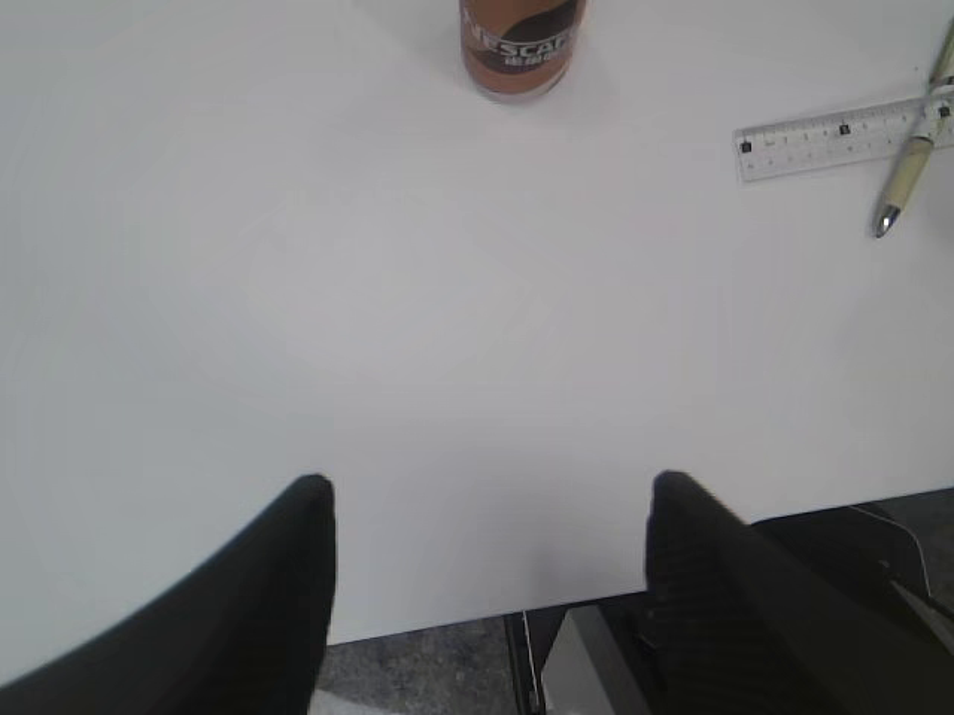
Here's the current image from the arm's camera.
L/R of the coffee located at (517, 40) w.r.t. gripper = Right
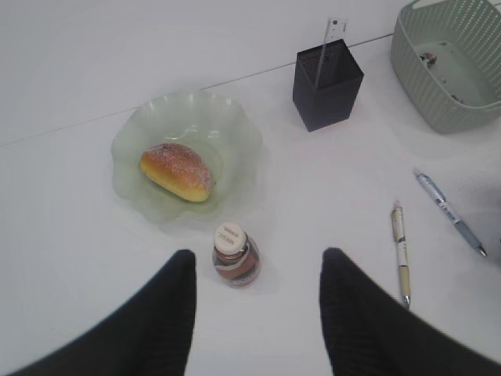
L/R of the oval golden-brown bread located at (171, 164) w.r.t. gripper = Left
